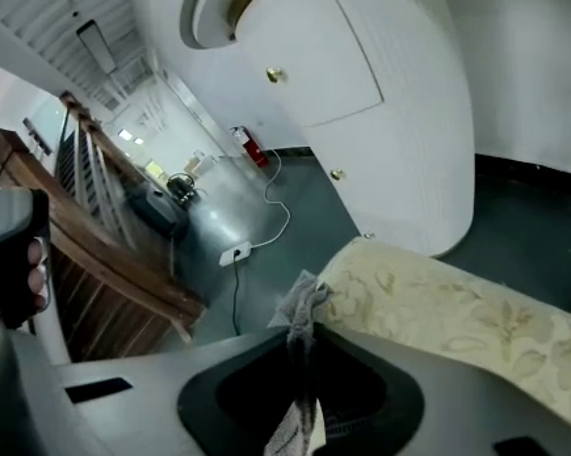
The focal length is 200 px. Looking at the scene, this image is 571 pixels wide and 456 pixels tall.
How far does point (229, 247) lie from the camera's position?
1285mm

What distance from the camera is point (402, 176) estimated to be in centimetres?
32.1

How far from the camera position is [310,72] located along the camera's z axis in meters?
0.244

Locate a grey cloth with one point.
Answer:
[299, 308]

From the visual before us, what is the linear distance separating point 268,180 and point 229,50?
0.988 m

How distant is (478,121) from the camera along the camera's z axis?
40.4 centimetres

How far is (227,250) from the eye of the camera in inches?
49.36

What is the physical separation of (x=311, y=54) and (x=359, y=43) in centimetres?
6.7

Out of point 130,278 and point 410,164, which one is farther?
point 130,278

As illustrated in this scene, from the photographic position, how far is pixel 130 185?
1934 mm

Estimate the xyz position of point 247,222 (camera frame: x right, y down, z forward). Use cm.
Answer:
(-25.9, -3.9, 135.2)

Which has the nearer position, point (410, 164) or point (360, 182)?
point (410, 164)

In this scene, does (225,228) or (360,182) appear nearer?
(360,182)

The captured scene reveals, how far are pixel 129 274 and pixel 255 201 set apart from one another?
0.950 m

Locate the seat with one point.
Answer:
[500, 337]

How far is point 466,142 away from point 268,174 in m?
1.514

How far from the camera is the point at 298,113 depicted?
318mm

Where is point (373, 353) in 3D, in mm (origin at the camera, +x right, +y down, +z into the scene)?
(35, 52, 70)

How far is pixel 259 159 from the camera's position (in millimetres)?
1888

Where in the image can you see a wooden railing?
(88,240)
